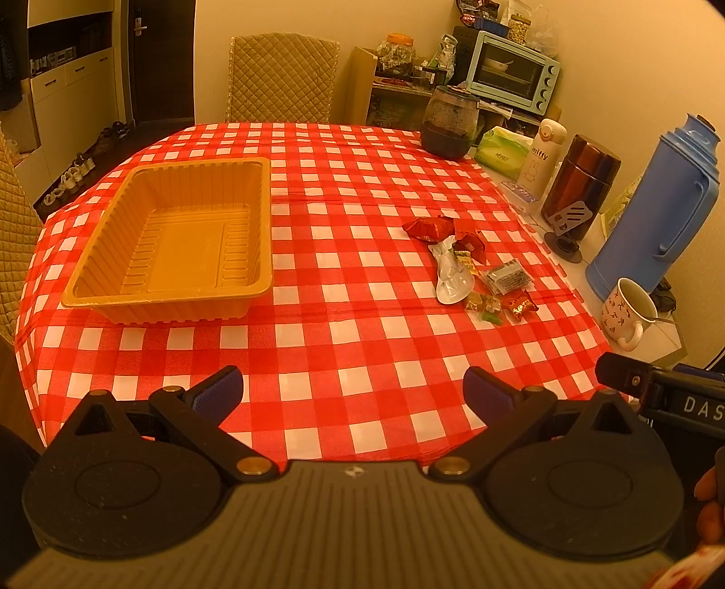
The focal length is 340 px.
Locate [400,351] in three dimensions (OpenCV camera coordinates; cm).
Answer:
(4.8, 6.7, 33.5)

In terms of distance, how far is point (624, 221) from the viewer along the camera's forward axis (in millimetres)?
412

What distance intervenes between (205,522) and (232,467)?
1.7 cm

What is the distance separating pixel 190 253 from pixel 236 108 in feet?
3.49

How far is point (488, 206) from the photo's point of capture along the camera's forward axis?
0.58m

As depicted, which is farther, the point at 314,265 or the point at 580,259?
the point at 580,259

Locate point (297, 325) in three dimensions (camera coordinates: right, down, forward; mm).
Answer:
(-56, 40, 341)

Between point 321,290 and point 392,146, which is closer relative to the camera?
point 321,290

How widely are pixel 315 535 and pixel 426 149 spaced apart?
2.638 feet

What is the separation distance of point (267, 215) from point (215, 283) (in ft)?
0.32

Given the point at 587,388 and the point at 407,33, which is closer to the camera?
the point at 587,388

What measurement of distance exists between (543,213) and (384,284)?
0.45 meters

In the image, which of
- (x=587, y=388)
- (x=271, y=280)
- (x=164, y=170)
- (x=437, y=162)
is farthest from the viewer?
(x=437, y=162)

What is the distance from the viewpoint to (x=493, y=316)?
1.255 ft

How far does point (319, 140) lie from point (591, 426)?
74.2 cm

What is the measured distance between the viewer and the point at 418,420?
0.28m

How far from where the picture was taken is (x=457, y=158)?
73.0cm

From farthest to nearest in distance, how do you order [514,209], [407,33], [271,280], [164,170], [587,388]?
[407,33] → [514,209] → [164,170] → [587,388] → [271,280]

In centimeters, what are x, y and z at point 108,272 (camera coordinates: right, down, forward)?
(-27.7, -1.5, 31.1)

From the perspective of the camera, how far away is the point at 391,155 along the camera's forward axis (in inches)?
27.05

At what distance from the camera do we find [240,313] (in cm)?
32.2

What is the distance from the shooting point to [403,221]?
19.92 inches

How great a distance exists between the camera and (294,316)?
13.69 inches
